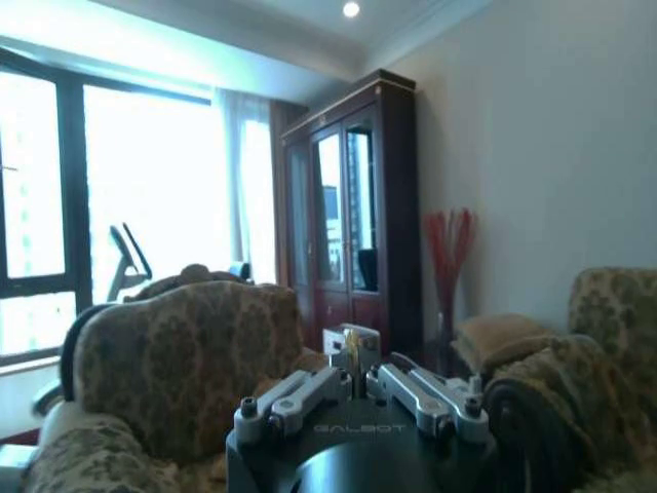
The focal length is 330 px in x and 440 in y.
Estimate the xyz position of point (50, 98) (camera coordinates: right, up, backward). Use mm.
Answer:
(-2366, 970, -2783)

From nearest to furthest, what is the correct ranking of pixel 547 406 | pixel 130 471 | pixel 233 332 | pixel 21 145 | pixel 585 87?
pixel 130 471
pixel 547 406
pixel 233 332
pixel 585 87
pixel 21 145

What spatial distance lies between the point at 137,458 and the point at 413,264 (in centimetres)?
220.1

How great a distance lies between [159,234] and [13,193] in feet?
3.505

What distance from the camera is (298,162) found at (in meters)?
3.675

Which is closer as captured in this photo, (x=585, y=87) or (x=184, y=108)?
(x=585, y=87)

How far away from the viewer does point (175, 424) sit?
1390 mm

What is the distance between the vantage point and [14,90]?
2651mm

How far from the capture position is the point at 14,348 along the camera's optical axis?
262.2cm

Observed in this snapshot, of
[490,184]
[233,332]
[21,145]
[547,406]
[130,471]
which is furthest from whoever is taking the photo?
[21,145]

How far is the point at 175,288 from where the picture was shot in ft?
5.320

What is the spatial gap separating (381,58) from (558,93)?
1645mm

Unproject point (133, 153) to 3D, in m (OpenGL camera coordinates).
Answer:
(-1.884, 0.703, -3.149)

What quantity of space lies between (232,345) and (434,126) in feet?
6.758

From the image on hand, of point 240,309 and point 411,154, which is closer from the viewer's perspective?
point 240,309

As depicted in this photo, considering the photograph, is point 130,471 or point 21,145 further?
point 21,145

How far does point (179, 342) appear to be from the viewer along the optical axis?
1.444 meters

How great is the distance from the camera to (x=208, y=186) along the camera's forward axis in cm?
355.8

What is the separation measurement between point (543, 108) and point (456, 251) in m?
0.873

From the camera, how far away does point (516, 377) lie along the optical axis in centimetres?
139.0

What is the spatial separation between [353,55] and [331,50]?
270 mm

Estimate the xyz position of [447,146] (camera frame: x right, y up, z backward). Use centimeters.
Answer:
(91.0, 63.1, -265.0)

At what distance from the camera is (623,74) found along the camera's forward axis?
1.791m
